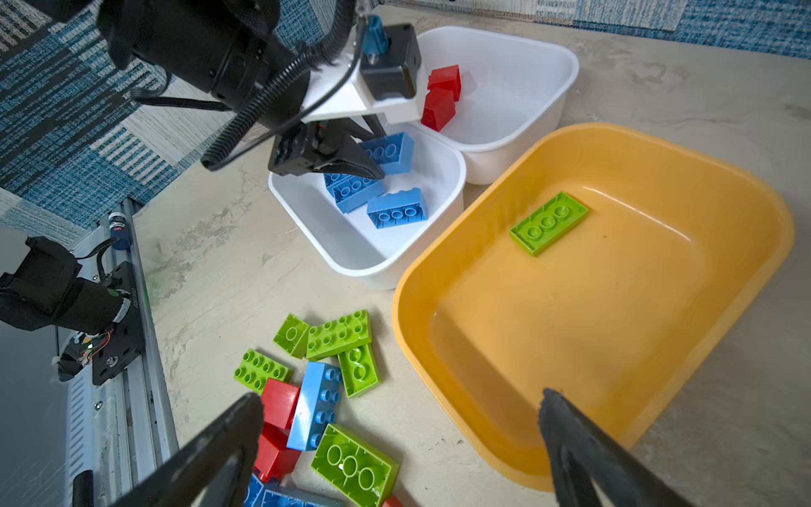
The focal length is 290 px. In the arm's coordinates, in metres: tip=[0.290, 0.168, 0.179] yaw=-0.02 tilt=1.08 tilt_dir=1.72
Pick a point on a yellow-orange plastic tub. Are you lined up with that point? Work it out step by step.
Yellow-orange plastic tub: at (601, 319)
Where the gripper would land if lowered straight down: (460, 435)
Gap right in the image ≈ 0.123 m
Gap up in the image ≈ 0.072 m
Image right, in the arm's axes = (cos(yaw), sin(yaw)) = (cos(-0.02), sin(-0.02)) = (1.000, -0.020)
Image up, in the arm's axes = (-sin(yaw), cos(yaw)) = (0.020, 1.000)
Move = gap right * image right + gap up * image up = 0.123 * (1.000, -0.020) + 0.072 * (0.020, 1.000) = (0.124, 0.070) m
Goal = tip + move = (0.290, 0.168) + (0.124, 0.070) = (0.414, 0.238) m
Distance to move = sqrt(0.124^2 + 0.070^2) = 0.142 m
Lined up (within 0.02 m)? 0.142 >= 0.02, so no
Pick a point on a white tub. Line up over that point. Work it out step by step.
White tub: at (519, 74)
Where the gripper would land if lowered straight down: (460, 435)
Gap right in the image ≈ 0.122 m
Gap up in the image ≈ 0.355 m
Image right, in the arm's axes = (cos(yaw), sin(yaw)) = (cos(-0.02), sin(-0.02)) = (1.000, -0.020)
Image up, in the arm's axes = (-sin(yaw), cos(yaw)) = (0.020, 1.000)
Move = gap right * image right + gap up * image up = 0.122 * (1.000, -0.020) + 0.355 * (0.020, 1.000) = (0.129, 0.353) m
Goal = tip + move = (0.290, 0.168) + (0.129, 0.353) = (0.419, 0.521) m
Distance to move = sqrt(0.129^2 + 0.353^2) = 0.376 m
Already lined up (within 0.02 m)? 0.376 >= 0.02, so no
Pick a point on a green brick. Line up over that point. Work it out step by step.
Green brick: at (561, 213)
Where the gripper would land if lowered straight down: (460, 435)
Gap right in the image ≈ 0.119 m
Gap up in the image ≈ 0.166 m
Image right, in the arm's axes = (cos(yaw), sin(yaw)) = (cos(-0.02), sin(-0.02)) = (1.000, -0.020)
Image up, in the arm's axes = (-sin(yaw), cos(yaw)) = (0.020, 1.000)
Move = gap right * image right + gap up * image up = 0.119 * (1.000, -0.020) + 0.166 * (0.020, 1.000) = (0.122, 0.164) m
Goal = tip + move = (0.290, 0.168) + (0.122, 0.164) = (0.412, 0.332) m
Distance to move = sqrt(0.122^2 + 0.164^2) = 0.204 m
Already lined up (within 0.02 m)? 0.204 >= 0.02, so no
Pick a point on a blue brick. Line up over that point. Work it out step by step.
Blue brick: at (319, 395)
Where the gripper would land if lowered straight down: (460, 435)
Gap right in the image ≈ -0.114 m
Gap up in the image ≈ 0.029 m
Image right, in the arm's axes = (cos(yaw), sin(yaw)) = (cos(-0.02), sin(-0.02)) = (1.000, -0.020)
Image up, in the arm's axes = (-sin(yaw), cos(yaw)) = (0.020, 1.000)
Move = gap right * image right + gap up * image up = -0.114 * (1.000, -0.020) + 0.029 * (0.020, 1.000) = (-0.113, 0.031) m
Goal = tip + move = (0.290, 0.168) + (-0.113, 0.031) = (0.177, 0.199) m
Distance to move = sqrt((-0.113)^2 + 0.031^2) = 0.117 m
Already lined up (within 0.02 m)? 0.117 >= 0.02, so no
